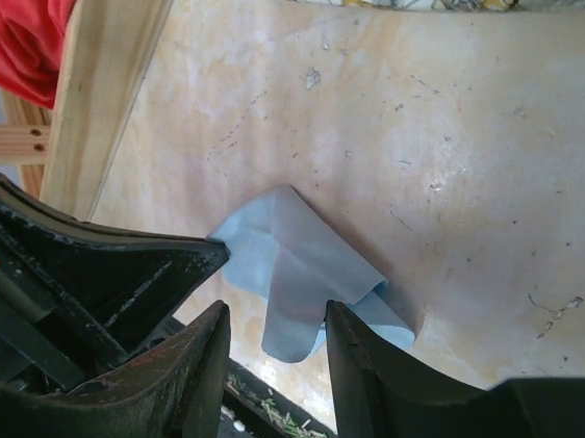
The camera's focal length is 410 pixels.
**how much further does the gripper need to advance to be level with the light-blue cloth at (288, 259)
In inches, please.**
The forward distance from the fingertips along the gripper's pointing direction to the light-blue cloth at (288, 259) is 1.2 in.

